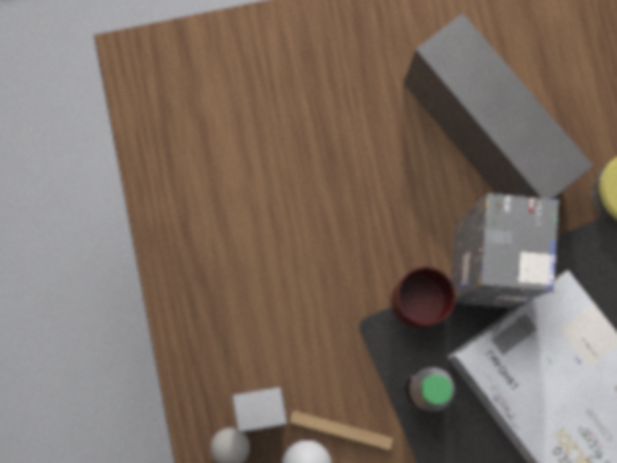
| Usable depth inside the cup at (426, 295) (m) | 0.059 |
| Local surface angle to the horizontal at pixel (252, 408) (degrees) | 0 |
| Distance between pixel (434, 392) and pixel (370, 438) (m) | 0.110 |
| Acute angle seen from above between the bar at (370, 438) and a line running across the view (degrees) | 15 |
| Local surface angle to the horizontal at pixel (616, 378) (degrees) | 0 |
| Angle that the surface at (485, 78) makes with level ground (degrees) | 0 |
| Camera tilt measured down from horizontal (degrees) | 79 |
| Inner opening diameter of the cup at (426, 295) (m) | 0.060 |
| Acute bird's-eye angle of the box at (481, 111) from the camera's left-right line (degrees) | 51 |
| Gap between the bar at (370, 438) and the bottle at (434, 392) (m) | 0.043 |
